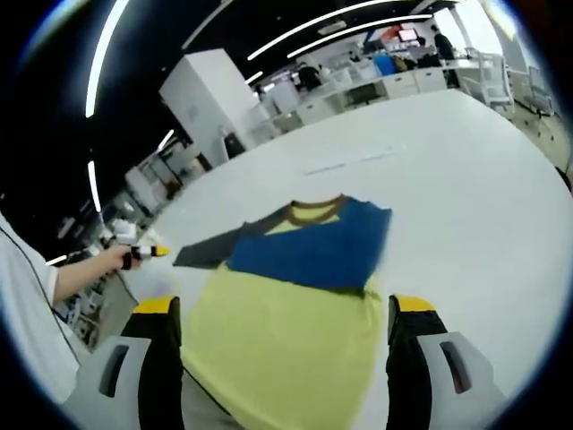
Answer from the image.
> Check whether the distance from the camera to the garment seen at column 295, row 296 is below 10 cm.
No.
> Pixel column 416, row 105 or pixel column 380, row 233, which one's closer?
Pixel column 380, row 233.
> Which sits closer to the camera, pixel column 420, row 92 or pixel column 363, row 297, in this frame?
Pixel column 363, row 297.
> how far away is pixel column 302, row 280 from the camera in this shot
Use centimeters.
27.7 cm.
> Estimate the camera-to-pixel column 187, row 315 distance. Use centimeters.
34.4 cm.
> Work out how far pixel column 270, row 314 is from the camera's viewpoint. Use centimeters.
25.7 cm.
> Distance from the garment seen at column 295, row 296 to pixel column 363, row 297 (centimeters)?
10.1 cm.
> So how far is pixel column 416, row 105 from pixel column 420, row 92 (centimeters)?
157.8 cm.
